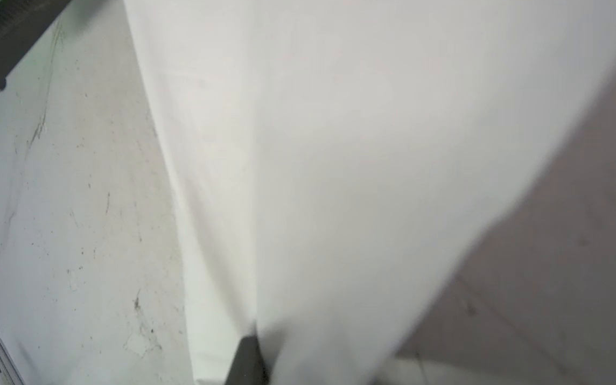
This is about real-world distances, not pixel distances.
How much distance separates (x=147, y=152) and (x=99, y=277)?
0.316 ft

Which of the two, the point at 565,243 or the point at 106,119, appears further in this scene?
the point at 106,119

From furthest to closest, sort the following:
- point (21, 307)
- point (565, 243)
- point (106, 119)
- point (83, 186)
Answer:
point (21, 307) > point (83, 186) > point (106, 119) > point (565, 243)

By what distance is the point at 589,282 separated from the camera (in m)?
0.06

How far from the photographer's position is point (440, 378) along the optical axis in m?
0.08

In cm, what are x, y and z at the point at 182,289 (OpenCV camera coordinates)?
(-4.7, 3.3, 13.5)

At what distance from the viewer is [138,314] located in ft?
0.55

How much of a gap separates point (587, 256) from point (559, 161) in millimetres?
13

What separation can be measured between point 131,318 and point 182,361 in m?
0.04

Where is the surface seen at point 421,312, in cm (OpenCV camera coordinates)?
(2.2, 2.2, 7.9)

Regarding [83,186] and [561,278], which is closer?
[561,278]

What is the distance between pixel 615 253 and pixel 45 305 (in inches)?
14.03

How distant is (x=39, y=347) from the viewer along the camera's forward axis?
0.33 m

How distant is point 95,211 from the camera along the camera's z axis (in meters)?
0.18

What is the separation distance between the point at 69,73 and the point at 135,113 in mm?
72

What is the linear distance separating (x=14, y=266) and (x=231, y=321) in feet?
1.23

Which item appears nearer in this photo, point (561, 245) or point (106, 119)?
point (561, 245)

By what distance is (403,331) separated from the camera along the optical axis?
0.08 metres

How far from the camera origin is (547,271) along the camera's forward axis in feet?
0.21

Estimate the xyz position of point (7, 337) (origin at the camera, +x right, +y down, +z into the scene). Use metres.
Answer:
(-0.395, 0.177, 0.459)

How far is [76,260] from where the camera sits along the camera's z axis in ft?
0.69

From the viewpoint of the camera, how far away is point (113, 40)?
5.20 inches

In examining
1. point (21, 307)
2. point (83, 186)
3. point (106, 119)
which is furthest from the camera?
point (21, 307)
